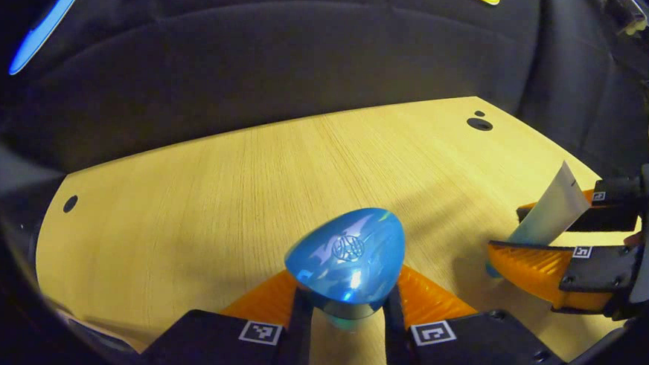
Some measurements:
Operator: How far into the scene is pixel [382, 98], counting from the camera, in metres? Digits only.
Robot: 0.430
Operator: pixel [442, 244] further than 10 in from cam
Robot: no
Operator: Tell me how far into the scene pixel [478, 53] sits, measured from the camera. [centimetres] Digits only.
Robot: 37.2
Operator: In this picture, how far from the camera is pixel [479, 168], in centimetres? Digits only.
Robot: 29.4
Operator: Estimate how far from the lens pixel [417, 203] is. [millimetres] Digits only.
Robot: 258
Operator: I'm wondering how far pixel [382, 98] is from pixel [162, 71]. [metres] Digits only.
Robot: 0.396
